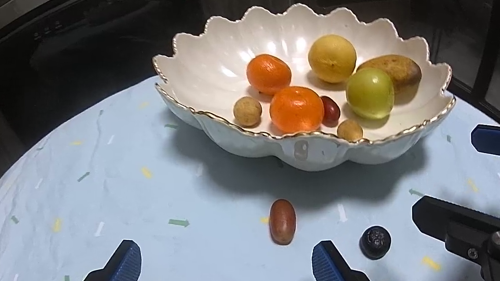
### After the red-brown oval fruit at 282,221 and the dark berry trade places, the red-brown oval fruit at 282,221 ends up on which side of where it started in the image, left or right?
right

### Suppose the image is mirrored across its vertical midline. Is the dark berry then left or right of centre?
left

